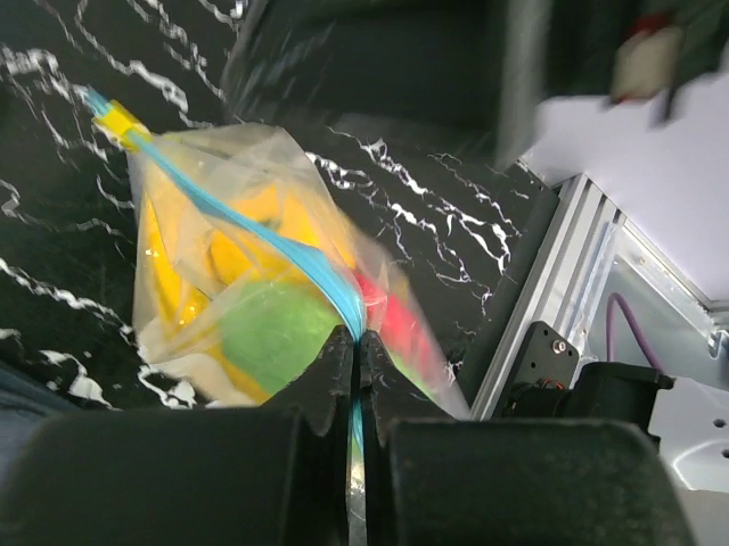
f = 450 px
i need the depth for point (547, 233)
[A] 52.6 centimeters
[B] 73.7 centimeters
A

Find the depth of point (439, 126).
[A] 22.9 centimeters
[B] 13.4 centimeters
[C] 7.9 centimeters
C

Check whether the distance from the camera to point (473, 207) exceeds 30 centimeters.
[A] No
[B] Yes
B

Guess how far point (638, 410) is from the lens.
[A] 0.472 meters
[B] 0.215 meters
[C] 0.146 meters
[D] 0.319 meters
D

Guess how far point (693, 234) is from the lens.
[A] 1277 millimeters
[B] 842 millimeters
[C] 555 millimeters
C

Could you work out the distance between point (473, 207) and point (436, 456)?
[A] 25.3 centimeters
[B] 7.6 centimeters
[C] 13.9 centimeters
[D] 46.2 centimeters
D

